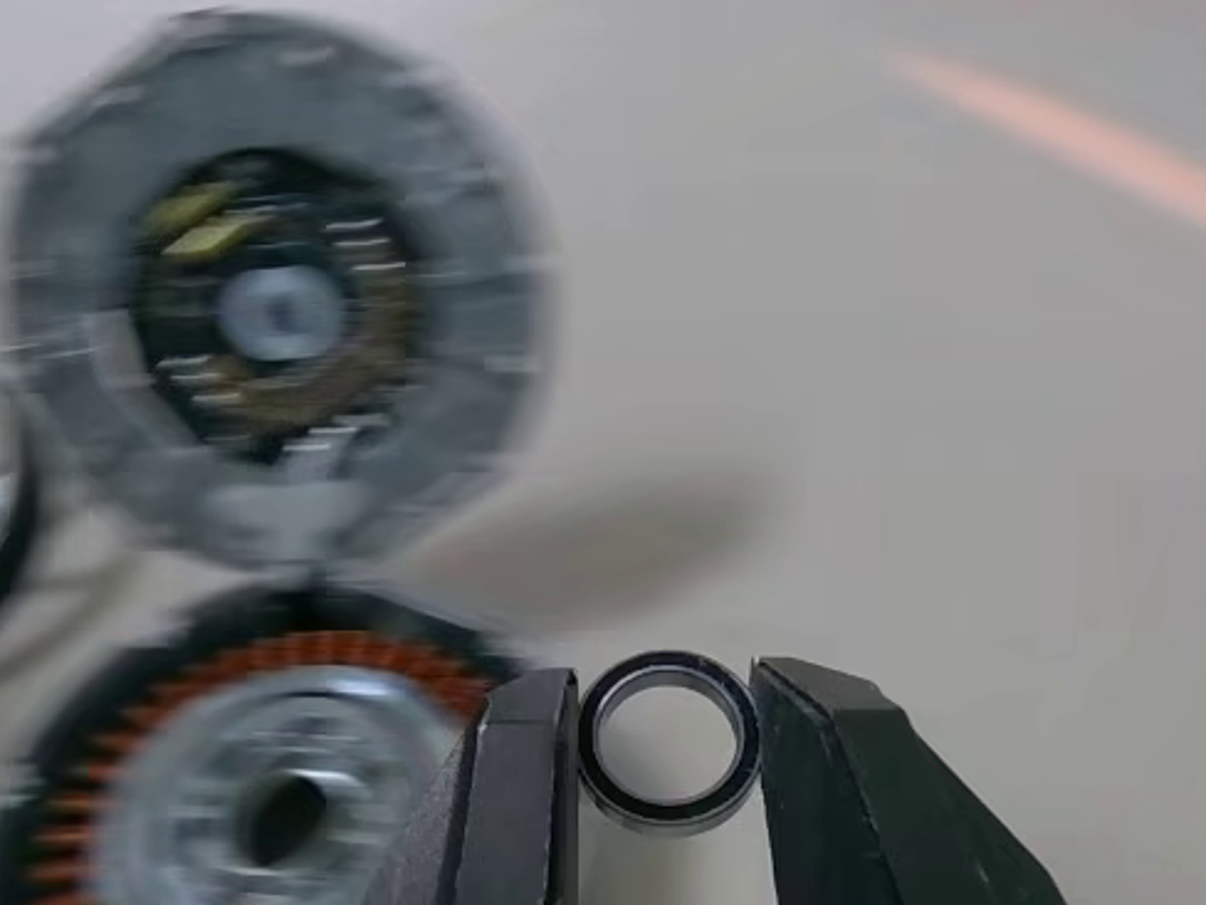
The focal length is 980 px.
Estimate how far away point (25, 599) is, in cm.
22.9
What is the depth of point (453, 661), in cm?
17.2
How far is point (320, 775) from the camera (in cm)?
15.7
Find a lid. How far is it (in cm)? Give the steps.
Location: (275, 263)
Opposite edges: (109, 80), (450, 504)
Span in the image = √((450 − 109)² + (504 − 80)²) = 544 px
Real span ≈ 8.6 cm
Distance from the camera = focal length × real span ÷ span in the image = 980 × 8.6 ÷ 544 = 15.5 cm
